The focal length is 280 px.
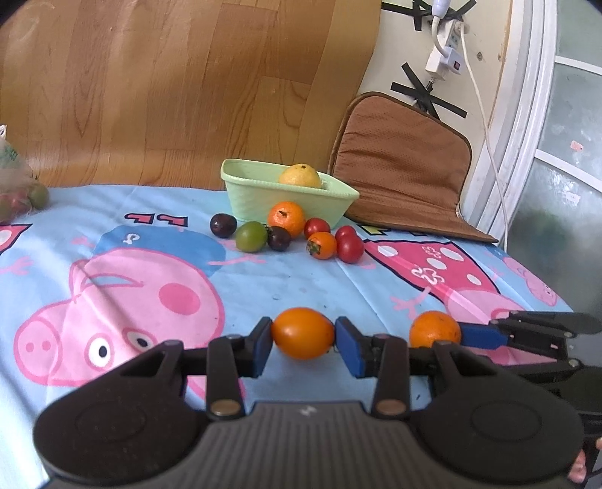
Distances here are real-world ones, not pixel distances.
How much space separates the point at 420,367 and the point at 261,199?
252mm

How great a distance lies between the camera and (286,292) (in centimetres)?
22.0

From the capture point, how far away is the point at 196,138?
408 millimetres

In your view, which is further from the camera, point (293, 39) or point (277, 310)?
point (293, 39)

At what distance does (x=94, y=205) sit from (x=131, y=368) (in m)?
0.308

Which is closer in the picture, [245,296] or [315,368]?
[315,368]

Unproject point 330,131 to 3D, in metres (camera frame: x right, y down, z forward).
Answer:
(0.041, -0.232, 0.475)

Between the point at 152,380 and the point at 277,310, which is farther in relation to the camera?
the point at 277,310

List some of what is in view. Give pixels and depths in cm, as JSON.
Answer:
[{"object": "cartoon-pig cloth", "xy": [158, 301], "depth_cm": 17.4}, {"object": "white power strip", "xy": [437, 61], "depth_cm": 40.6}]

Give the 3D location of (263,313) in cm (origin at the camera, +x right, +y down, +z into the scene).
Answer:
(-3.1, 3.9, 19.3)

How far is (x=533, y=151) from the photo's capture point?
0.459 m

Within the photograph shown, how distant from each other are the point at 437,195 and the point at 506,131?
28.9cm

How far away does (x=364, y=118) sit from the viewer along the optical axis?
1.515 ft

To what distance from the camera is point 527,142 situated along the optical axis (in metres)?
0.467

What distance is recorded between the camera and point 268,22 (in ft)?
1.037

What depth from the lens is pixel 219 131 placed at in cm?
41.5

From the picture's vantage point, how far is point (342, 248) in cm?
27.8

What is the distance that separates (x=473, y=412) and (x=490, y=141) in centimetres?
75.6
